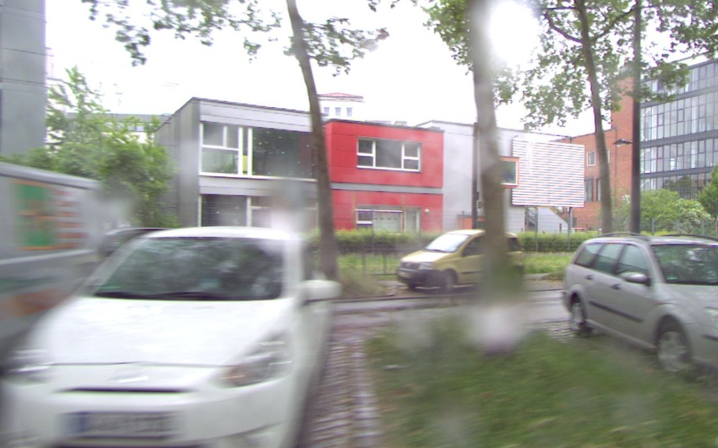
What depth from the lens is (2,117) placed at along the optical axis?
70.5 feet

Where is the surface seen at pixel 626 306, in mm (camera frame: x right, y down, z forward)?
(3187, 953, 6588)

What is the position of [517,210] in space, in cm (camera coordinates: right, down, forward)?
(1003, -80, 3518)

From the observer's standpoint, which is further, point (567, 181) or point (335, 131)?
point (567, 181)

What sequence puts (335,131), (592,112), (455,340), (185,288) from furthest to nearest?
(335,131)
(592,112)
(455,340)
(185,288)

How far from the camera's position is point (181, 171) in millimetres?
29369

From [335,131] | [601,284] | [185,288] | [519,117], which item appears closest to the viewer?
[185,288]

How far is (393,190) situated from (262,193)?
7.11 m

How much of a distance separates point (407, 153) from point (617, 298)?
93.7 feet

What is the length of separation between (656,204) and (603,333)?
4122cm

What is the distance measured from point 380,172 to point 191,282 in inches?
1020

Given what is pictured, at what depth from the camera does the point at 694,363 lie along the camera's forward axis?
5.32m

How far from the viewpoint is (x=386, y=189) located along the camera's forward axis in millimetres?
30843

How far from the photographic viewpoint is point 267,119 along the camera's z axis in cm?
2986

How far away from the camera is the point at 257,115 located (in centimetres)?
2962

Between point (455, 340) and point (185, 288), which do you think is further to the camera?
point (455, 340)

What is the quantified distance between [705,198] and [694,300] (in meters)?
40.3

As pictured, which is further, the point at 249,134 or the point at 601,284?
the point at 249,134

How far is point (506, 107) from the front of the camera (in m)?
5.67

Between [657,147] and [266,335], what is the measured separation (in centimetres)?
6565

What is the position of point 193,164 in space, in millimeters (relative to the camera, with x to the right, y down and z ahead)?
(-8203, -2814, 27920)

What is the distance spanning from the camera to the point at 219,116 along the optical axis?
28.6 m

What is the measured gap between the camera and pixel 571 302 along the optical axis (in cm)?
862
